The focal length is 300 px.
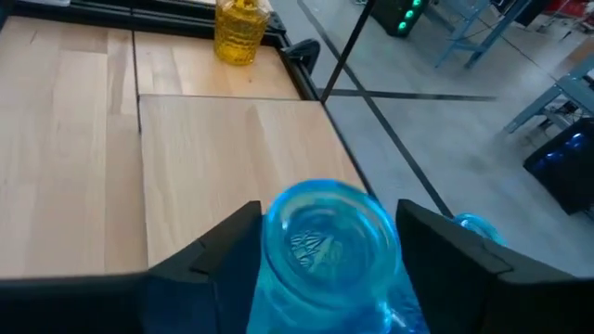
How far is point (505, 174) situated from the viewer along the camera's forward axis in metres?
2.064

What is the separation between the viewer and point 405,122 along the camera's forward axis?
6.753 ft

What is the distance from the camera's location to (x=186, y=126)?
27.5 centimetres

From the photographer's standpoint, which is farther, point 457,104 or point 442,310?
point 457,104

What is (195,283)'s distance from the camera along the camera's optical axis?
2.08 inches

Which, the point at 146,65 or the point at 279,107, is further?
the point at 146,65

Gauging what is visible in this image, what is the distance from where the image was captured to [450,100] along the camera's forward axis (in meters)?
2.503

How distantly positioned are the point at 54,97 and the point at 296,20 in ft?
8.673

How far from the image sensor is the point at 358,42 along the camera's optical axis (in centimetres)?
266.6

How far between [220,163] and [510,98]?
11.518 feet

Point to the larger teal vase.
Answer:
[330,231]

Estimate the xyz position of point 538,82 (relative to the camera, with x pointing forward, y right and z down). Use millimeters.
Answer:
(3404, 2759, -950)

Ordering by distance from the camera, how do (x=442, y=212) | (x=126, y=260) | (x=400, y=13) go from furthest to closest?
(x=400, y=13) > (x=442, y=212) > (x=126, y=260)

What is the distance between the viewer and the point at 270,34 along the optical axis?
1.589 feet

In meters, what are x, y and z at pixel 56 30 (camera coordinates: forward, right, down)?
(0.365, -0.293, -0.165)

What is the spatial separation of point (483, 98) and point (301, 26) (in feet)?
5.834

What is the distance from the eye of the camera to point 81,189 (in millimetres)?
254

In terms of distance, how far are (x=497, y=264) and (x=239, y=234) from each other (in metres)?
0.059
